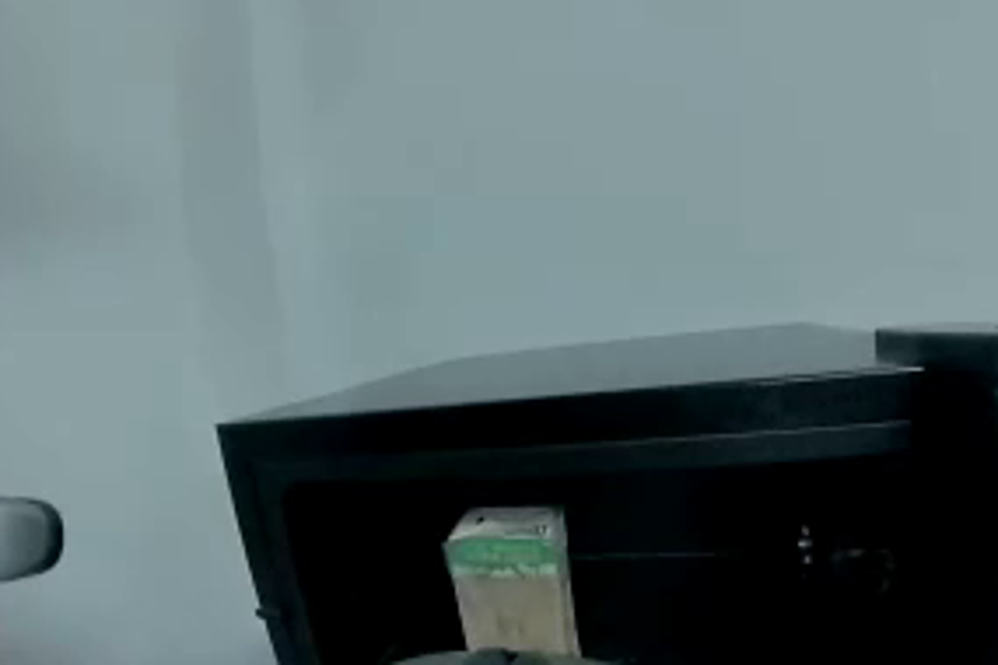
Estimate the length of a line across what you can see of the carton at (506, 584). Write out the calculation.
Real span: about 5.6 cm
Edges: (457, 589), (568, 578)
Span in pixels = sqrt((568 - 457)^2 + (589 - 578)^2) = 112 px
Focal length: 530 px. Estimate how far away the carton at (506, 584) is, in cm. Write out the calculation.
Distance from the camera = focal length * real span / span in pixels = 530 * 5.6 / 112 = 26.5 cm
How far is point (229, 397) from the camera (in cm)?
65.0
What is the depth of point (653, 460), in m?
0.207
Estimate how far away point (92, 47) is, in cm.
45.6
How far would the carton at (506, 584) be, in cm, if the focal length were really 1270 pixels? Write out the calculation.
Distance from the camera = focal length * real span / span in pixels = 1270 * 5.6 / 112 = 63.5 cm
